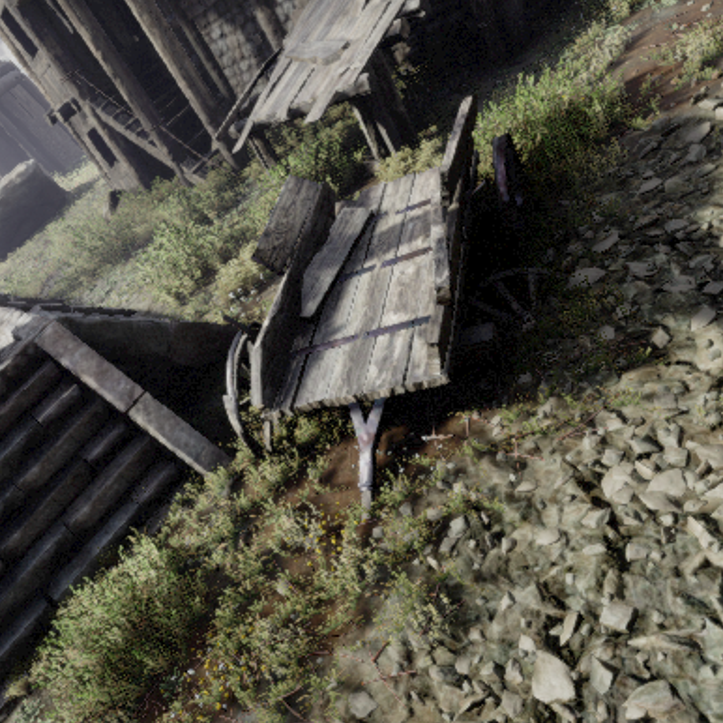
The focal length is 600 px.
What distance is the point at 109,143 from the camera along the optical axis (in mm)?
15379

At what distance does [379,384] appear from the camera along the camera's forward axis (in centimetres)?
422

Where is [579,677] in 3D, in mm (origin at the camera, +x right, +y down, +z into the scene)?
(1038, 1513, 2748)

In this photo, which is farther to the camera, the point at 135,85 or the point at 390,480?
the point at 135,85

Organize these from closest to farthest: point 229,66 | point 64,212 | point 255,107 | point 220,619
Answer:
point 220,619 → point 255,107 → point 229,66 → point 64,212

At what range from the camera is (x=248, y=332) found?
4.91 m

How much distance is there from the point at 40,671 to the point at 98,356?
9.49 feet

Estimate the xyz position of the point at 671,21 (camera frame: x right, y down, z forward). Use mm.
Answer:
(3401, -3678, 7661)

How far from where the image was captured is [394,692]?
10.1ft

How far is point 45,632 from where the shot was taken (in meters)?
4.81

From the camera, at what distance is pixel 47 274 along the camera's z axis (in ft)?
53.8

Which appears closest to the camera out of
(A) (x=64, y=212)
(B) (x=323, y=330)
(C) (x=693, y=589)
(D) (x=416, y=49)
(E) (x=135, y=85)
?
(C) (x=693, y=589)

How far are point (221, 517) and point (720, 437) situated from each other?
11.3 feet

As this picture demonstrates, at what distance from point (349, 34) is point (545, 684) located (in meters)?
8.59

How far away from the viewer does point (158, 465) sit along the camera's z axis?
18.4 feet

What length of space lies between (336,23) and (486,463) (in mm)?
7810

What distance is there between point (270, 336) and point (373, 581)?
2.20 meters

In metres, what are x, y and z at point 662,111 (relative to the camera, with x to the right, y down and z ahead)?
(2.78, -2.26, 6.30)

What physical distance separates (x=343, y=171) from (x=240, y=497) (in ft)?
18.4

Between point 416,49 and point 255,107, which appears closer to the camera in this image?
point 255,107

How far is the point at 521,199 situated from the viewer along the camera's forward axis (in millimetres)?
5625

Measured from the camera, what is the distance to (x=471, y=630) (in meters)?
3.16
